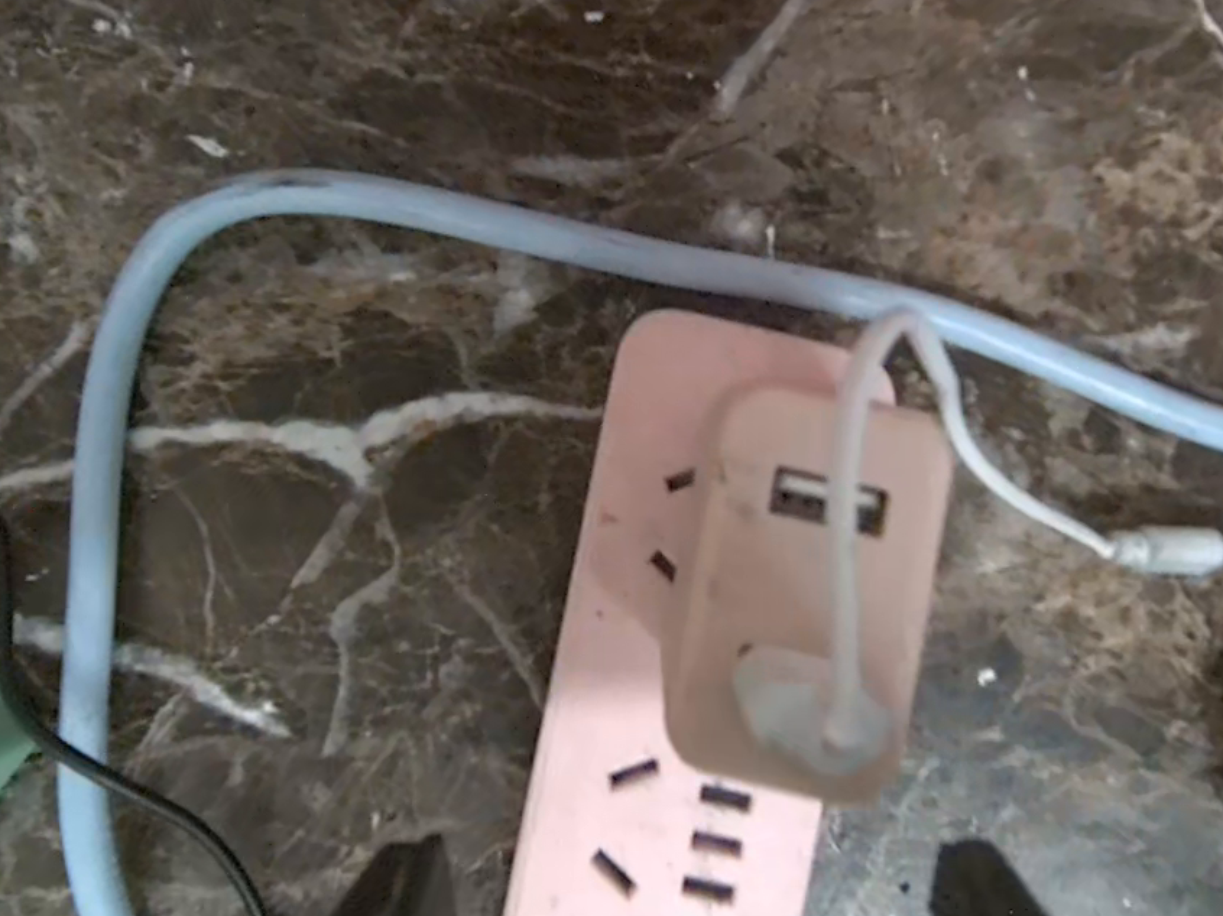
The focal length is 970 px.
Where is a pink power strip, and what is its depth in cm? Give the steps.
Pixel: (661, 863)
Opposite edges: (535, 757), (820, 815)
Apparent size = √((820 − 535)² + (815 − 757)²) = 291 px
Actual size ≈ 4.4 cm
Depth = focal length × actual size ÷ apparent size = 970 × 4.4 ÷ 291 = 14.7 cm
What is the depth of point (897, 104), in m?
0.181
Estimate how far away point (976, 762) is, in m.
0.175
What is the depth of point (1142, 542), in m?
0.175
